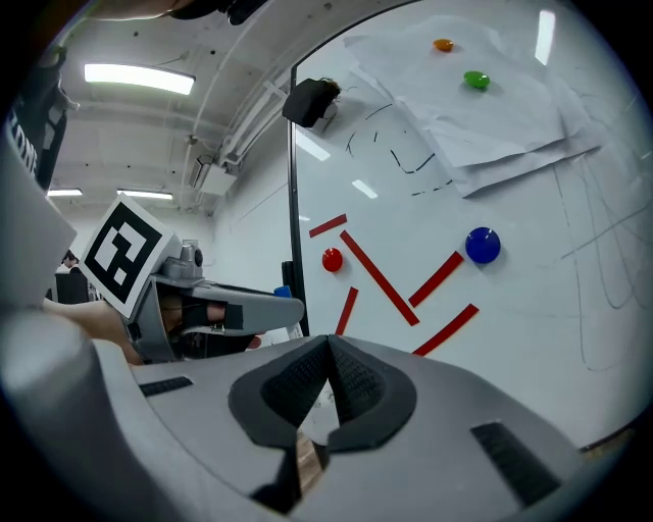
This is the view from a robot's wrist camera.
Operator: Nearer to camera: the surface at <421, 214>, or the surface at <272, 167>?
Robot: The surface at <421, 214>
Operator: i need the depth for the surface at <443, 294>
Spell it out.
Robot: Twelve centimetres
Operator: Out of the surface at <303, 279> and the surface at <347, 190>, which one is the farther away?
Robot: The surface at <303, 279>
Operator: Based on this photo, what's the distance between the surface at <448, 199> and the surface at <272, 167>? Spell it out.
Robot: Two hundred twenty-seven centimetres
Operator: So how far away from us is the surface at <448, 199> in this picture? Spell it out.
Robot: Eleven centimetres
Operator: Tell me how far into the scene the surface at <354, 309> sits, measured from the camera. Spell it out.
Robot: Eighteen centimetres
